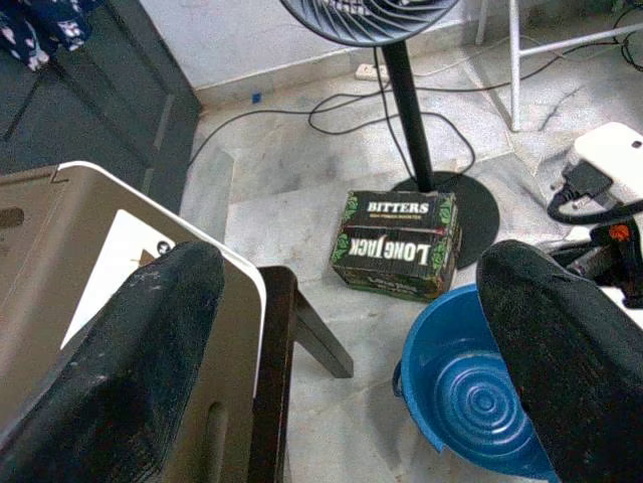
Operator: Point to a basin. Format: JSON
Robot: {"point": [473, 382]}
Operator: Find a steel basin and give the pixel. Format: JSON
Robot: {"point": null}
